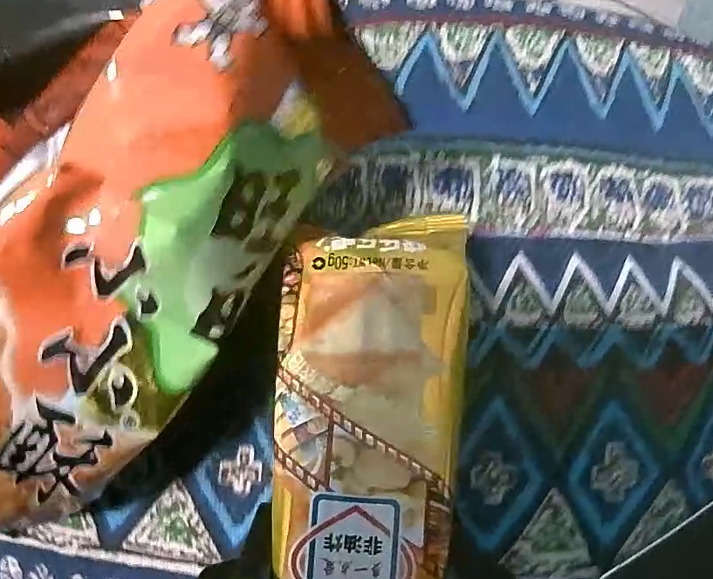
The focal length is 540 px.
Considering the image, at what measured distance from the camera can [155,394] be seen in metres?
0.10

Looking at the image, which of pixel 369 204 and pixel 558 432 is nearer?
pixel 558 432

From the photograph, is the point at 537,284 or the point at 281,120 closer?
the point at 281,120

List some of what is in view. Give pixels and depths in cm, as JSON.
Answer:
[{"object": "long yellow pack", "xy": [363, 487], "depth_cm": 8.7}, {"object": "patterned cloth", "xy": [686, 313], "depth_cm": 14.2}, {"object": "orange-green bag", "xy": [101, 313], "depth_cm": 8.9}]

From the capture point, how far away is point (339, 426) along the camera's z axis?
9.0 centimetres

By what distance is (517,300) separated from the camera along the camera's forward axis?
0.492ft

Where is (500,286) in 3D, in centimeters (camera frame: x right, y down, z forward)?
(4.1, -0.2, 15.2)

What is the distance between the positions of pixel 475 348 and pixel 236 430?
0.227ft

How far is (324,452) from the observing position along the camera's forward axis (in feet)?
0.29

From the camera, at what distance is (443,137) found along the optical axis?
162 millimetres

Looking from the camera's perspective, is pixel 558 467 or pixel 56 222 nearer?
pixel 56 222

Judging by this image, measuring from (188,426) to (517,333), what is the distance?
0.10m

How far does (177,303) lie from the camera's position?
0.312ft

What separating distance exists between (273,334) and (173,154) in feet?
0.24

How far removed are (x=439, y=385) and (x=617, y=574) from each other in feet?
0.26

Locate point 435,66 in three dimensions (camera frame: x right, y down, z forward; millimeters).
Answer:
(25, -74, 166)

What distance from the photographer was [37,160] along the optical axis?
0.09 m

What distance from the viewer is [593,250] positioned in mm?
152
